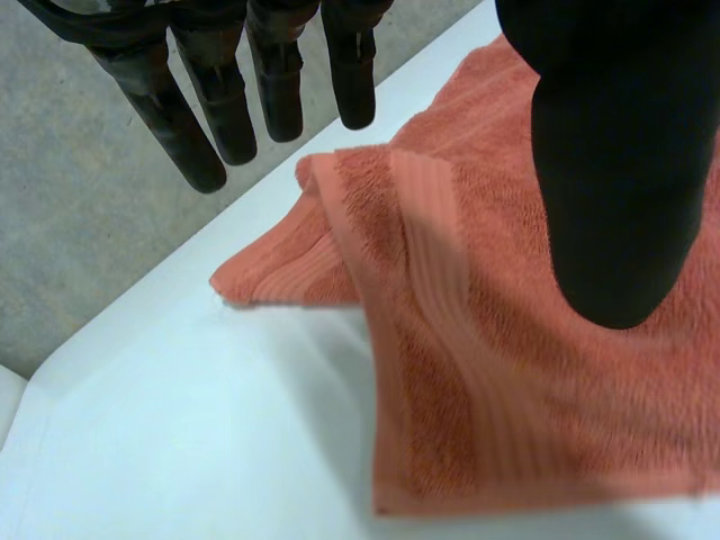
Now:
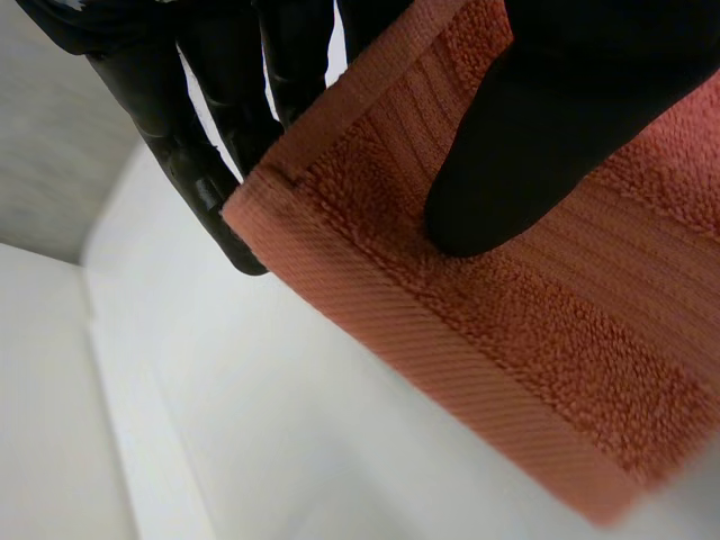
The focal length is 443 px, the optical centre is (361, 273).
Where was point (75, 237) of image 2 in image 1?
[40, 351]
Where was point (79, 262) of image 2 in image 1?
[30, 376]
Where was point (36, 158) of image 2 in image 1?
[35, 263]
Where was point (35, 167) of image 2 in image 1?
[30, 271]
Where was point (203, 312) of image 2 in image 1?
[105, 504]
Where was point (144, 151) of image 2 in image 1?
[143, 283]
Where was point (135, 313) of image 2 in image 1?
[42, 467]
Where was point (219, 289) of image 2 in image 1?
[135, 481]
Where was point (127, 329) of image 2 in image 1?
[24, 485]
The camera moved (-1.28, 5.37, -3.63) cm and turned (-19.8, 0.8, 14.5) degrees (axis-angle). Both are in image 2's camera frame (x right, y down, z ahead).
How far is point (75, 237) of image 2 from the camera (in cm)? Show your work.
In image 1: (40, 351)
Lens distortion: small
With the camera's turn undone = (40, 351) rotated by (19.8, -0.8, -14.5) degrees = (51, 276)
Parallax in y = 276 - 237 = 39 px
Pixels from centre = 276 - 273 = 3 px
Depth = (focal length * move down - pixels from centre * move ahead) / parallax = (443 * 5.37 - 3 * (-3.63)) / 39 = (2378.91 - (-10.89)) / 39 = 2389.8 / 39 = 61.3 cm
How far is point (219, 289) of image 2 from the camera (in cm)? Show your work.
In image 1: (135, 481)
Lens distortion: small
With the camera's turn undone = (135, 481) rotated by (19.8, -0.8, -14.5) degrees = (187, 361)
Parallax in y = 361 - 289 = 72 px
Pixels from centre = 361 - 273 = 88 px
Depth = (focal length * move down - pixels from centre * move ahead) / parallax = (443 * 5.37 - 88 * (-3.63)) / 72 = (2378.91 - (-319.44)) / 72 = 2698.35 / 72 = 37.5 cm
